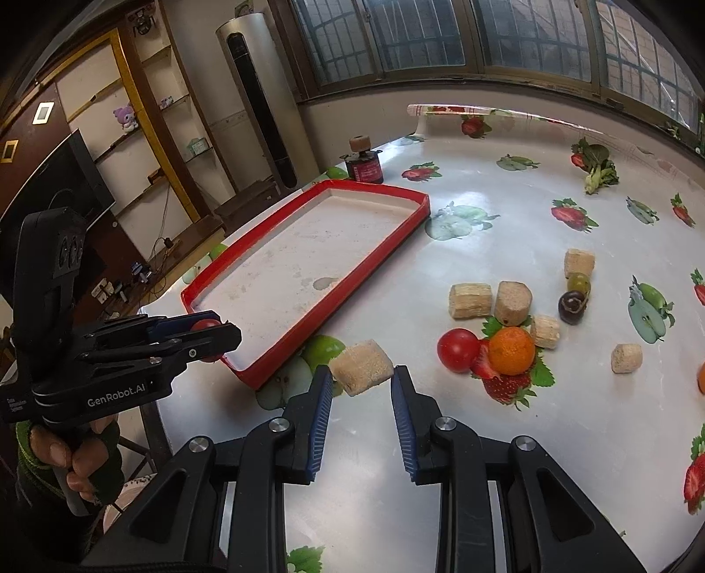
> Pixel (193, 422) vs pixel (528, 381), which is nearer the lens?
It's pixel (528, 381).
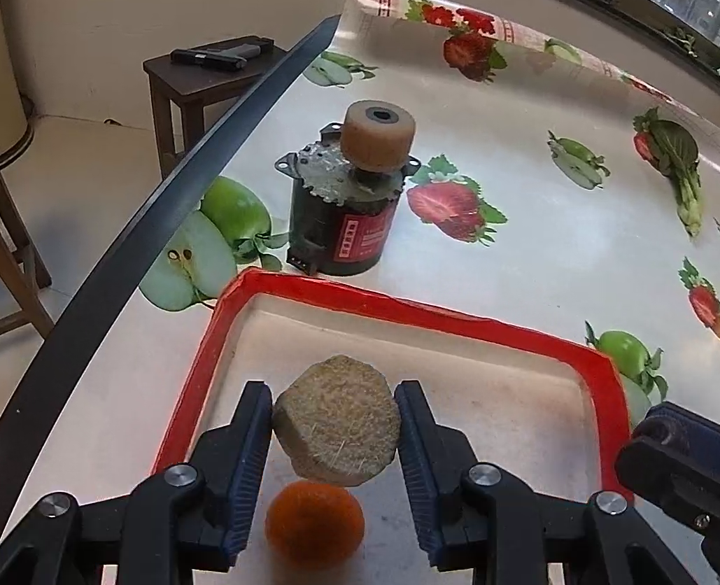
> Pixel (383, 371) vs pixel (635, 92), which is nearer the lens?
It's pixel (383, 371).
